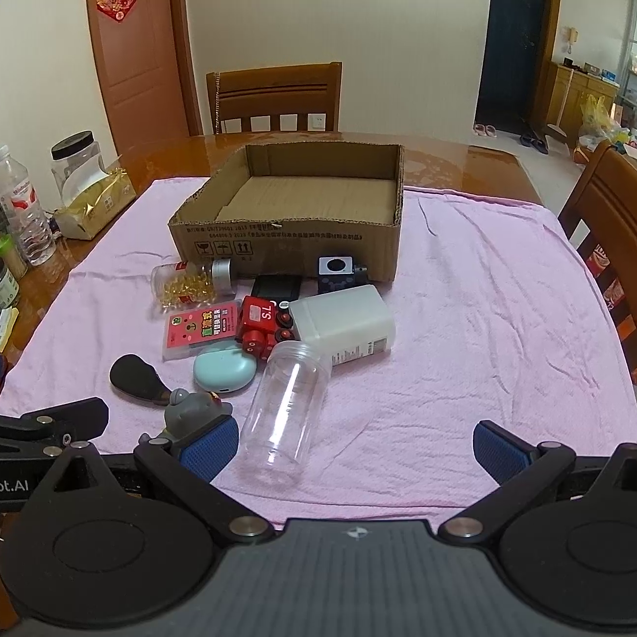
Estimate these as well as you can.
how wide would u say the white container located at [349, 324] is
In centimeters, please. It measures about 8.5 cm.
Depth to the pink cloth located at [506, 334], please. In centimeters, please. Depth: 35.5 cm.
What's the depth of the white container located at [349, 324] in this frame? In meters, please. I'd estimate 0.313 m.
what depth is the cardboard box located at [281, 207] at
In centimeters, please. It's roughly 47.9 cm from the lens.
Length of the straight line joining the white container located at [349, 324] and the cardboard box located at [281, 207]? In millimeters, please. It comes to 257 mm.
